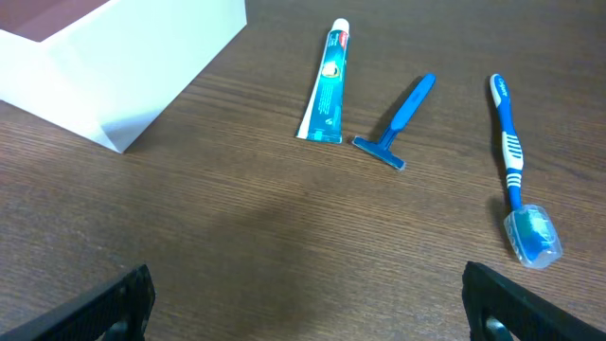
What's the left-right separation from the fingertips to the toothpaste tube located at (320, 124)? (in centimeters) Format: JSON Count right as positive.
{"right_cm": 1.5}

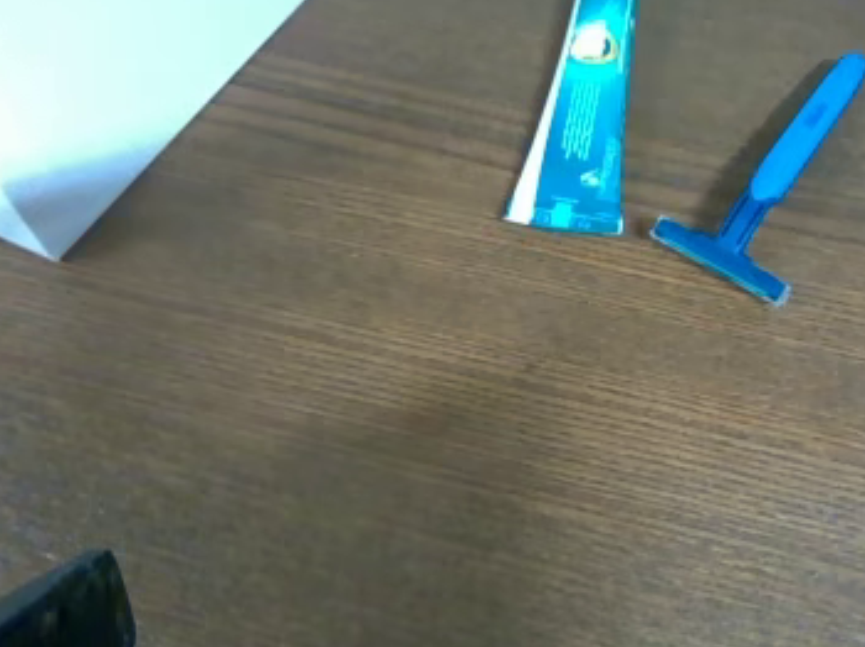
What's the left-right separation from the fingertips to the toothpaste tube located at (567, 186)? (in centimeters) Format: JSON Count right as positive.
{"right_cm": 1.5}

